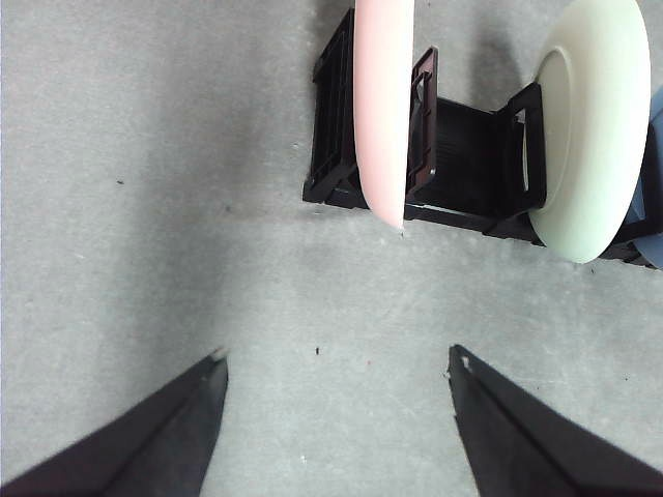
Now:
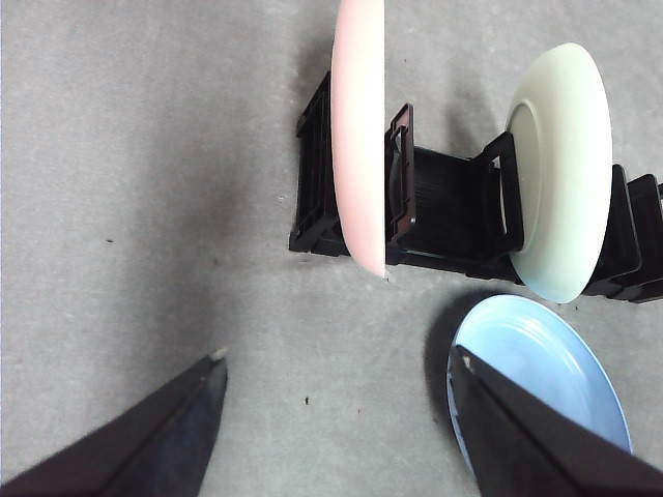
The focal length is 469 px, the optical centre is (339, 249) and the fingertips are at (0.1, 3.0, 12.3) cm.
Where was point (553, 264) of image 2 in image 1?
[576, 222]
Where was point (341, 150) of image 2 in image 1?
[362, 95]
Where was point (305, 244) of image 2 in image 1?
[319, 195]
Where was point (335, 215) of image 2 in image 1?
[351, 165]
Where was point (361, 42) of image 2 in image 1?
out of view
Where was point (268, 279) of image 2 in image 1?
[281, 228]
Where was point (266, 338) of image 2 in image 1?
[278, 287]
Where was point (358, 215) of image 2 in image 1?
[377, 166]
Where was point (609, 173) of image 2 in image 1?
[645, 125]
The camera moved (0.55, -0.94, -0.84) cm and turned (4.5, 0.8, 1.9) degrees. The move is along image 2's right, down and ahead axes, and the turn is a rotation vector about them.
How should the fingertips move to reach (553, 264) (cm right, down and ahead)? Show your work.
In image 1: (576, 222)
Lens distortion: small, but there's too little parallax to triangulate reliably
Depth ≈ 32.7 cm
Right of the camera = (x − centre x) × depth ÷ focal length = (553 − 339) × 32.7 ÷ 469 = 14.9 cm
Down from the camera = (y − centre y) × depth ÷ focal length = (264 − 249) × 32.7 ÷ 469 = 1.0 cm
From the fingertips = (right, down, depth) − fingertips = (14.9, 1.0, 32.7) − (0.1, 3.0, 12.3) = (14.8, -2.0, 20.4) cm
Is that point where the fingertips would close? no
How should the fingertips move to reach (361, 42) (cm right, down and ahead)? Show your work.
In image 1: out of view, so can't triangulate
Depth ≈ 23.4 cm
Right of the camera = (x − centre x) × depth ÷ focal length = (361 − 339) × 23.4 ÷ 469 = 1.1 cm
Down from the camera = (y − centre y) × depth ÷ focal length = (42 − 249) × 23.4 ÷ 469 = -10.3 cm
From the fingertips = (right, down, depth) − fingertips = (1.1, -10.3, 23.4) − (0.1, 3.0, 12.3) = (1.0, -13.3, 11.1) cm
Is that point where the fingertips would close? no
